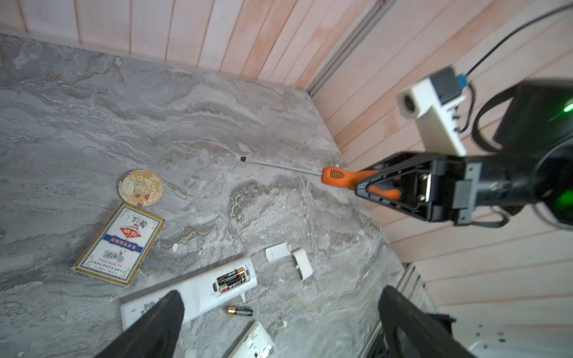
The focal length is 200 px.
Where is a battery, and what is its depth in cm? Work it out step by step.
Position in the image: (241, 311)
Opposite edges: (226, 310), (253, 312)
Size in the image = √((253 − 226)² + (312 − 310)²) = 27 px
Real size ≈ 4.3 cm
Depth = focal length × real size ÷ size in the image = 200 × 4.3 ÷ 27 = 31.9 cm
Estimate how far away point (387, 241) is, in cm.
67.9
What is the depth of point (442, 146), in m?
0.221
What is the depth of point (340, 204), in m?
0.612
